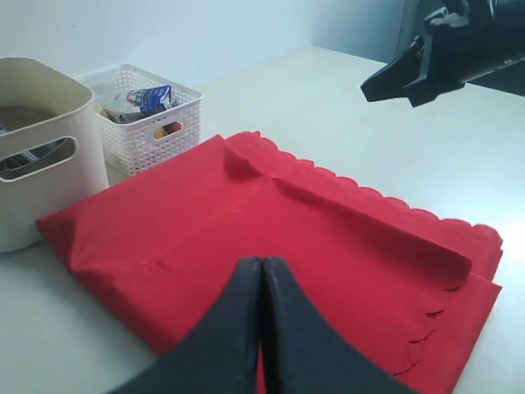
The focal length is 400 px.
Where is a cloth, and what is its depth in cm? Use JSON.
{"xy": [271, 231], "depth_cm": 46.9}
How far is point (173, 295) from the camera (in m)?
0.386
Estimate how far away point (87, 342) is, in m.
0.359
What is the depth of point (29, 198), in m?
0.428
